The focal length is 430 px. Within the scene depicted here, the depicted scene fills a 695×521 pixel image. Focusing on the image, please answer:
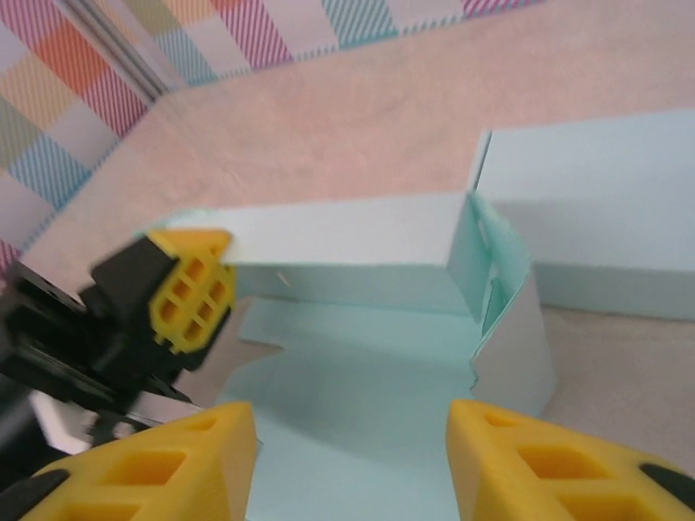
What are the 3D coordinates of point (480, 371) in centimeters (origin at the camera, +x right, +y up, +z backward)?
(4.9, -3.9, -15.0)

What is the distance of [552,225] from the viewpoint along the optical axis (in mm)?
215

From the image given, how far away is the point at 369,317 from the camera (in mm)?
282

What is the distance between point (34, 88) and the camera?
2.191 ft

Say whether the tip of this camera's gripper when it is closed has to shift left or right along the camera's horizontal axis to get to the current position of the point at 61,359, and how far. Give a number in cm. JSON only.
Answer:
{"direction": "left", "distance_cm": 11.6}

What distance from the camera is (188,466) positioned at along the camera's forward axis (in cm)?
6.4

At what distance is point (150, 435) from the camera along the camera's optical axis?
0.243 feet

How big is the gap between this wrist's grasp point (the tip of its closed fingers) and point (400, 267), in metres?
0.09

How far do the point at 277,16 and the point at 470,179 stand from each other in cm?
46.9

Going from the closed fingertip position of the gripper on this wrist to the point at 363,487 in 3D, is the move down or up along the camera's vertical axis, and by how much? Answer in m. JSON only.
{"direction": "down", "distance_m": 0.082}

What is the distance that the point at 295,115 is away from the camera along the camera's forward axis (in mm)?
495

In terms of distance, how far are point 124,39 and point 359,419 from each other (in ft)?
2.62

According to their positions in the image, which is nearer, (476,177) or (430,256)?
(430,256)

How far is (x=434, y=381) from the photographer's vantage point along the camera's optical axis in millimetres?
238

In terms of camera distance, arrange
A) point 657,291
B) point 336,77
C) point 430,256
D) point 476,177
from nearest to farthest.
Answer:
1. point 430,256
2. point 657,291
3. point 476,177
4. point 336,77

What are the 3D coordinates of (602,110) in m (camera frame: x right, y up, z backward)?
(0.183, 0.107, -0.298)

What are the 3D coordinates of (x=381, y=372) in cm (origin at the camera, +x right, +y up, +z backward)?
(2.3, -6.6, -25.5)

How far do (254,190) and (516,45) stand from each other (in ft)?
0.93

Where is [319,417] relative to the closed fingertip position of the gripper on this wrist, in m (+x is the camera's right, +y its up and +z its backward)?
(-0.015, -0.058, -0.163)

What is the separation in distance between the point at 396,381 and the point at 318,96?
370 mm

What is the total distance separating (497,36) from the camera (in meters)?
0.41

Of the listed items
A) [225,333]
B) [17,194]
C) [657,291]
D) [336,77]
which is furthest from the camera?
[17,194]

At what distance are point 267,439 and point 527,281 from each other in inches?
7.41

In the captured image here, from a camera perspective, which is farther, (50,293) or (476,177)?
(476,177)

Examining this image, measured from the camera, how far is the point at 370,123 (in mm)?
417

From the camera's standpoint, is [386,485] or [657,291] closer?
[657,291]

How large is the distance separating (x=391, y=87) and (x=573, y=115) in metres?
0.19
